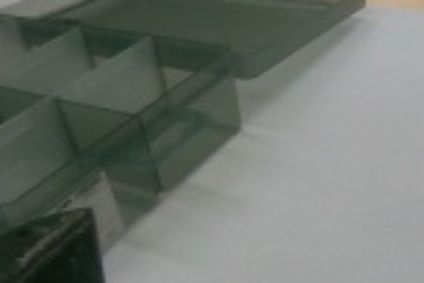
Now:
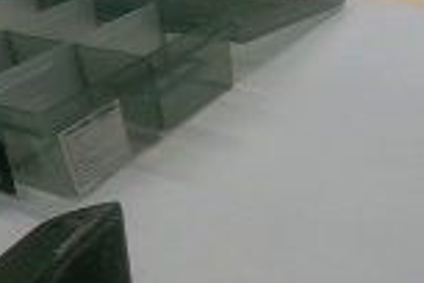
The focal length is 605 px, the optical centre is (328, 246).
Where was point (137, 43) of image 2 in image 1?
[130, 90]
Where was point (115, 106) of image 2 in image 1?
[101, 180]
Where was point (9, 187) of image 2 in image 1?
out of view
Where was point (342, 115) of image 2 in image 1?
[366, 164]
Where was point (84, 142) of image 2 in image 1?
hidden
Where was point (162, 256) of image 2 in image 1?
out of view
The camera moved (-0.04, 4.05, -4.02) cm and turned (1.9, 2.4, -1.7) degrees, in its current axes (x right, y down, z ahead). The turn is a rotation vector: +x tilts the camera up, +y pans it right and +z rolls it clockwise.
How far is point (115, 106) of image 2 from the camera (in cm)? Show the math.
Same point in image 1: (101, 180)
Lens distortion: small
With the camera's turn undone = (101, 180) rotated by (-1.9, -2.4, 1.7) degrees = (74, 192)
Parallax in y = 192 - 106 = 86 px
Pixels from centre = 192 - 246 = -54 px
Depth = (focal length · move down - pixels from centre · move ahead) / parallax = (605 · 4.05 - (-54) · (-4.02)) / 86 = (2450.25 - 217.08) / 86 = 2233.17 / 86 = 26.0 cm
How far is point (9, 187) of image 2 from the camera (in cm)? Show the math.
Same point in image 1: out of view, so can't triangulate
Depth ≈ 25.3 cm
